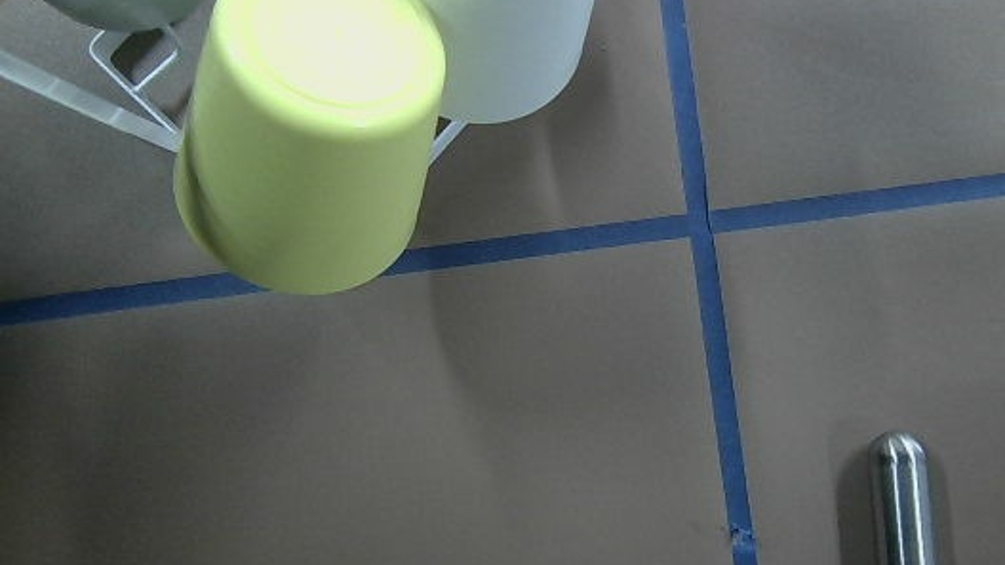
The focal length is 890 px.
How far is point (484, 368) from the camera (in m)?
0.37
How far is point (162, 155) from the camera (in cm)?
36.5
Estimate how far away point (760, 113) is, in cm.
37.4
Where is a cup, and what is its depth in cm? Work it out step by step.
Location: (318, 82)
Edge pixels: (192, 94), (429, 149)
Apparent span = √((429 − 192)² + (149 − 94)²) = 243 px
Physical span ≈ 6.1 cm
Distance from the camera = focal length × physical span / apparent span = 890 × 6.1 / 243 = 22.3 cm
